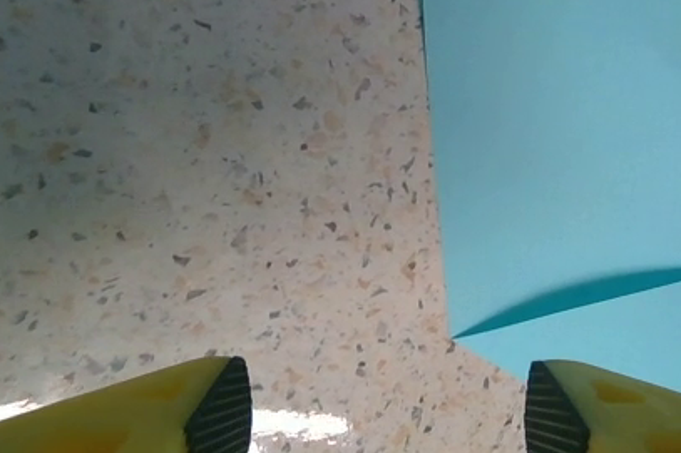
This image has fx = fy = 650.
(1) how much to move the arm left or right and up or down so it lines up with the paper at (614, 27)
Solution: Right 0.053 m, then up 0.029 m.
(2) Robot self-check: advance 0.06 m in gripper direction; still short of the paper at (614, 27)? (yes/no)
Solution: Yes.
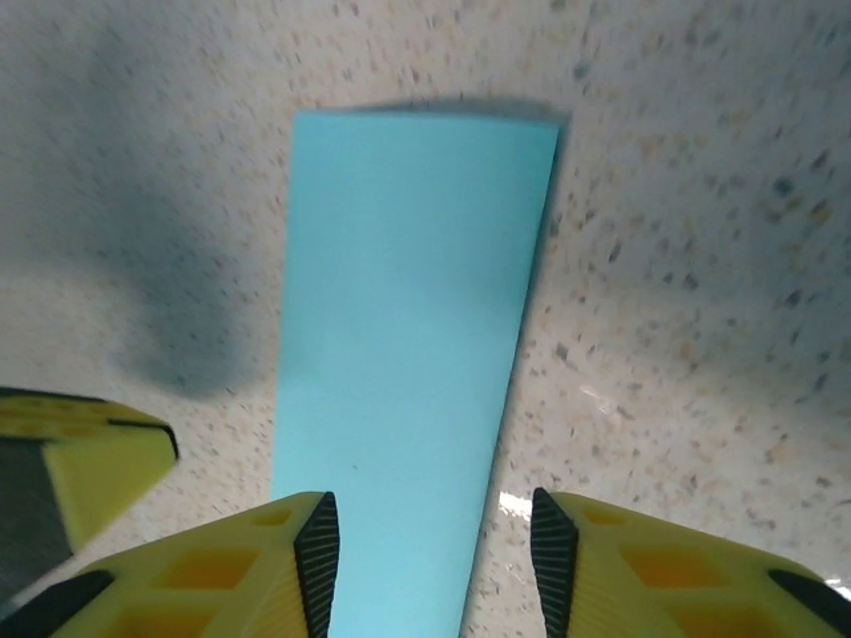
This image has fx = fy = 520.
(3) how much to move the arm left or right and up or down so it lines up with the paper at (415, 215)
Solution: Left 0.005 m, then up 0.033 m.
(4) Robot self-check: advance 0.058 m in gripper direction; still short of the paper at (415, 215)? (yes/no)
Solution: Yes.
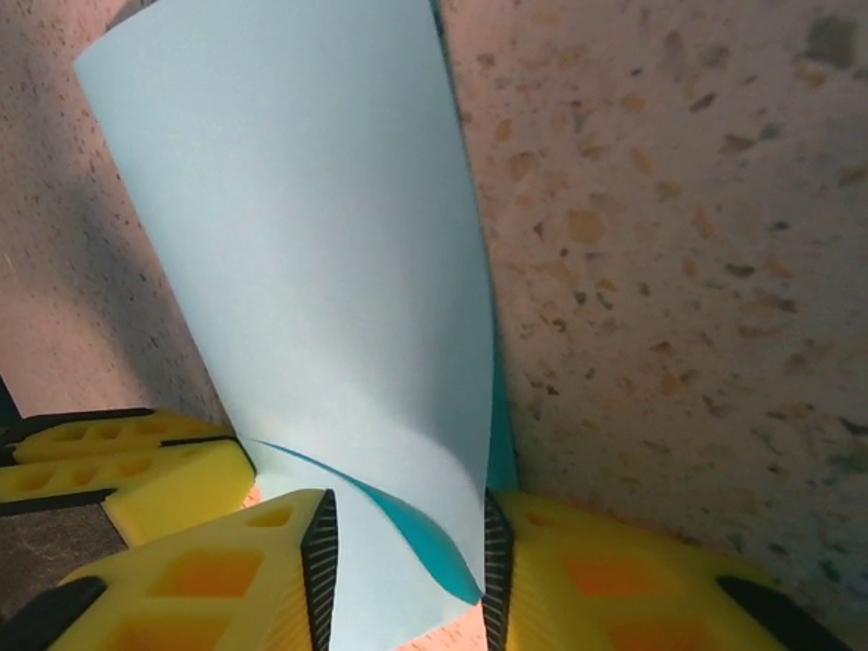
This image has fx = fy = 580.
(5) how much to move the arm left or right and up or down so it lines up with the paper at (272, 104)
Solution: Left 0.022 m, then up 0.060 m.
(6) Robot self-check: advance 0.07 m in gripper direction; still short of the paper at (272, 104)? (yes/no)
Solution: No.
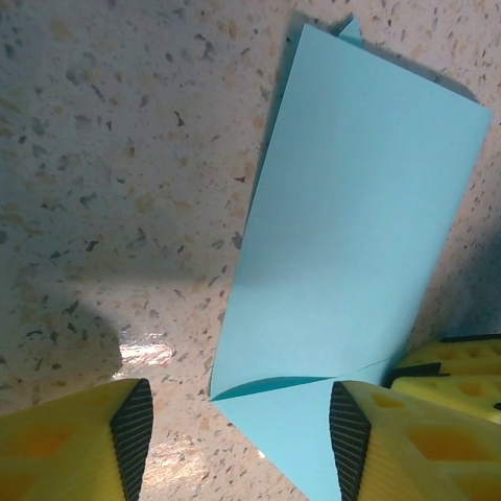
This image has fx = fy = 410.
(7) how much to move the arm left or right and up or down so it lines up with the paper at (375, 146)
Solution: Right 0.040 m, then up 0.045 m.
(8) Robot self-check: advance 0.08 m in gripper direction; still short of the paper at (375, 146)? (yes/no)
Solution: No.
